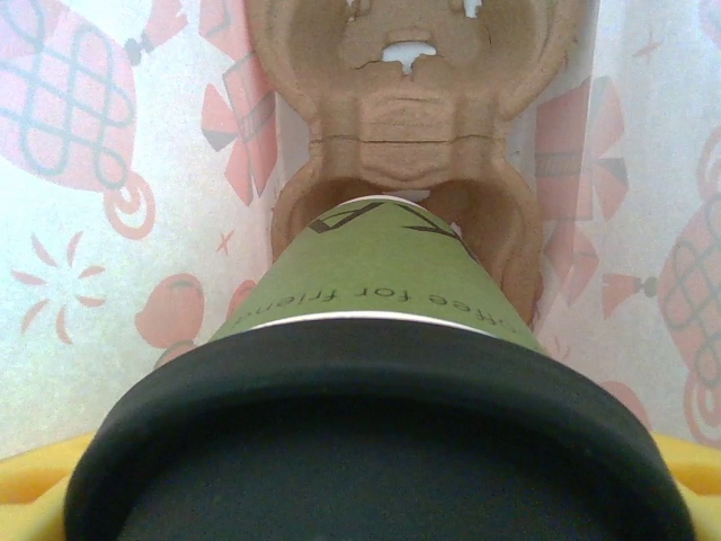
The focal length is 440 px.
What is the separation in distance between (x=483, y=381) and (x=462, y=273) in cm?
4.0

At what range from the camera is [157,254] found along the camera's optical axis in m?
0.122

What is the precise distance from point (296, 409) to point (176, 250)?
92mm

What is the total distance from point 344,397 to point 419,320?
0.63 inches

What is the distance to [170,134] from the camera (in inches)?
5.03

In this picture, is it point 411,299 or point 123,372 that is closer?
point 411,299

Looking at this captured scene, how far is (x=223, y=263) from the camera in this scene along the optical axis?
0.494ft

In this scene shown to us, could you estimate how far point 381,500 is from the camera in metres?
0.045

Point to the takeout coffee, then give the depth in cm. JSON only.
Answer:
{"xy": [383, 271], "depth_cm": 7.7}

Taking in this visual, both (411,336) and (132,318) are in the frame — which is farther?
(132,318)

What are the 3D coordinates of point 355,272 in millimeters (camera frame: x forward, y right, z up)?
(77, 0, 0)

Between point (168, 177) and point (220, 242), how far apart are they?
30 millimetres

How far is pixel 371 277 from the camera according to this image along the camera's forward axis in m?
0.074

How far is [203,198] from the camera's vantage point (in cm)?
14.1

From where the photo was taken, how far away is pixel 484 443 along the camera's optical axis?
0.051m

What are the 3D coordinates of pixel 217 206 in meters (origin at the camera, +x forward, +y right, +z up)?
(0.148, -0.046, 0.022)

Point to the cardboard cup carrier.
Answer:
(395, 124)

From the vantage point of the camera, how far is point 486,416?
1.97 inches

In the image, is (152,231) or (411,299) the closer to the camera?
(411,299)
